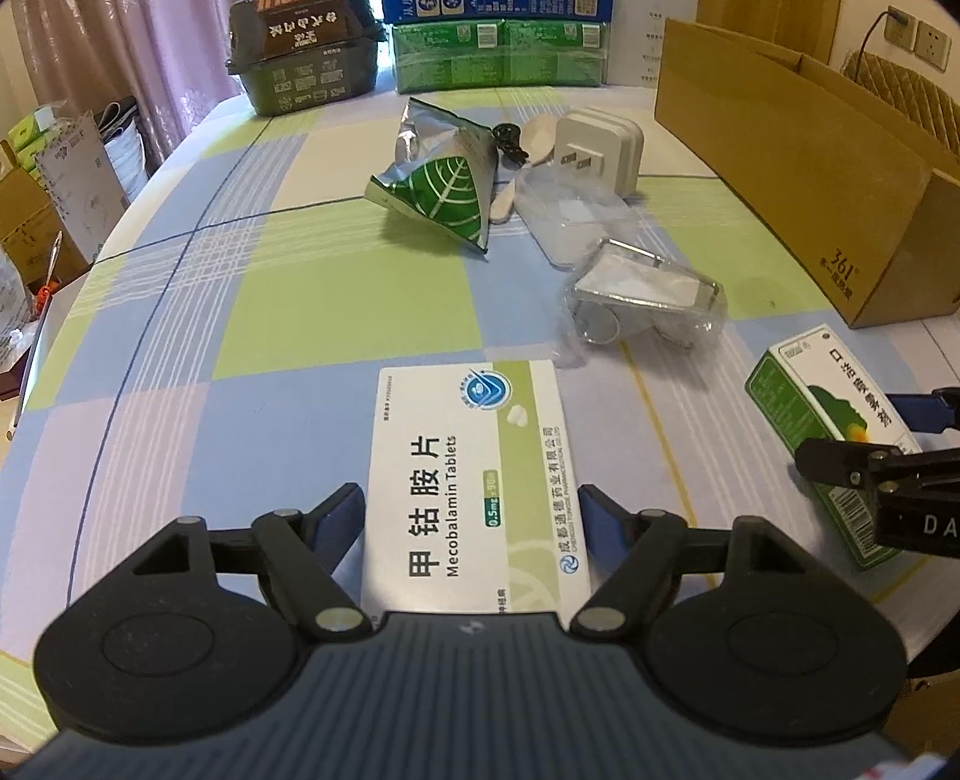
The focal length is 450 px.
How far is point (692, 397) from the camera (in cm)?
19.5
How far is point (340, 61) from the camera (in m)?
0.42
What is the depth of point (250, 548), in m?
0.09
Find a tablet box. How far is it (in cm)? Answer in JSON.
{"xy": [473, 473], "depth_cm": 14.4}
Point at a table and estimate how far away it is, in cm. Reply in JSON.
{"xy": [336, 299], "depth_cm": 24.6}
